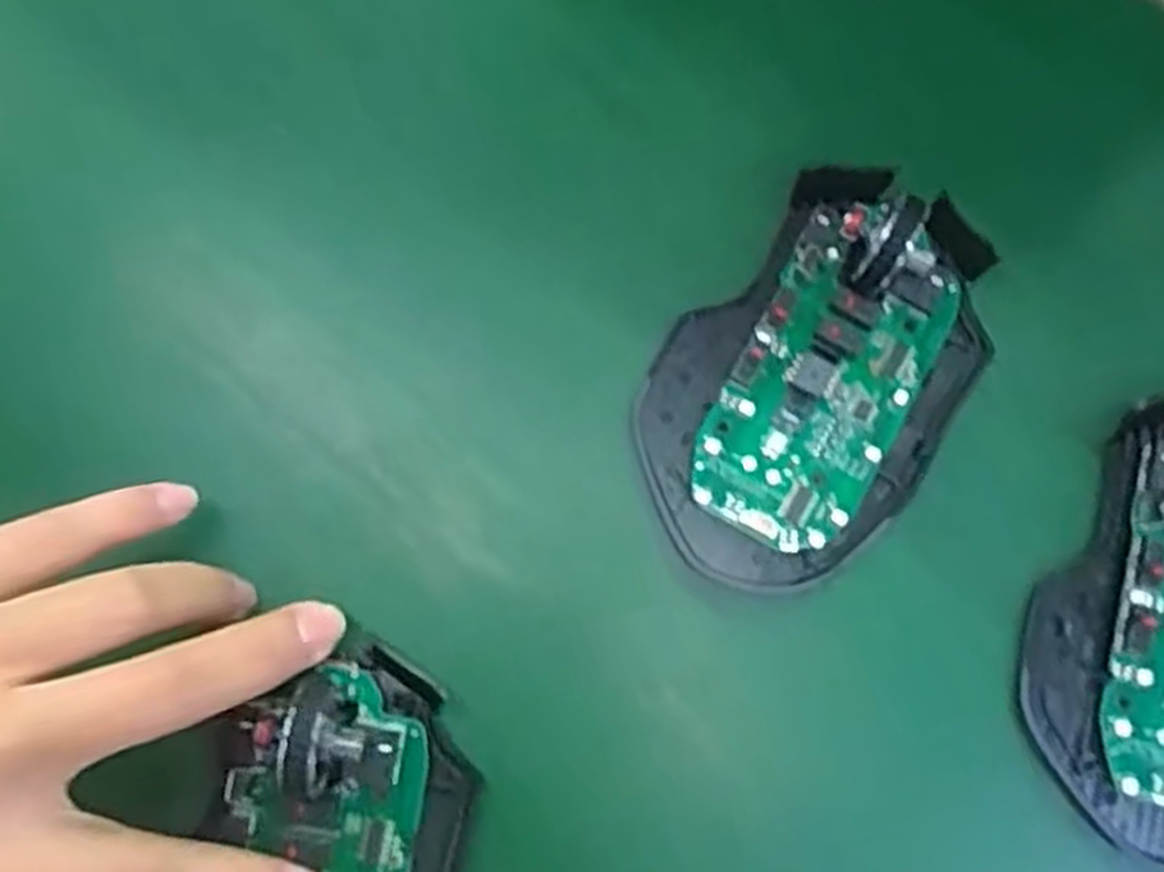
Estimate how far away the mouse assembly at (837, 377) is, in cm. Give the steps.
Edge pixels: (960, 211), (676, 552)
Actual size ≈ 11.4 cm
Size in the image = √((960 - 676)² + (552 - 211)²) = 444 px
Focal length ≈ 1020 px
Depth = focal length · actual size / size in the image = 1020 · 11.4 / 444 = 26.2 cm
